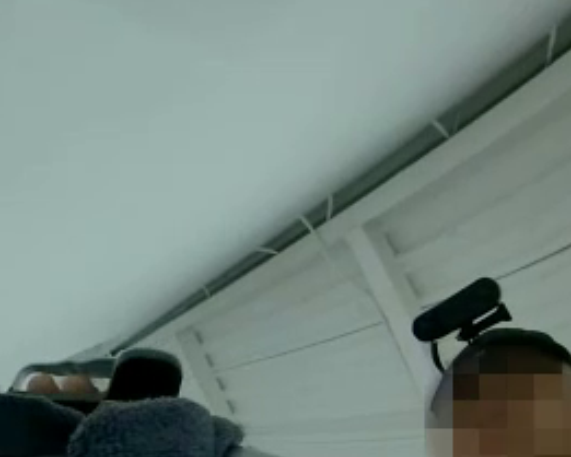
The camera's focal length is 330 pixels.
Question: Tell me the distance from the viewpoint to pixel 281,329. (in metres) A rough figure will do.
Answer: Maybe 2.5 metres.

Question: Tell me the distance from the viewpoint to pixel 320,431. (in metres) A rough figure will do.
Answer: Maybe 2.4 metres.

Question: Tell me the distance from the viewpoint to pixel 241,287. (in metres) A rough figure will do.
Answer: Maybe 2.3 metres.

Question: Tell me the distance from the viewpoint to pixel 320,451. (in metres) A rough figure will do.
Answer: Maybe 2.4 metres.

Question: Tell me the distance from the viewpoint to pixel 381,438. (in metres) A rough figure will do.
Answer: Maybe 2.1 metres.

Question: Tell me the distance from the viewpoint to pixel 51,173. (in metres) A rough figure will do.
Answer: Maybe 0.4 metres.

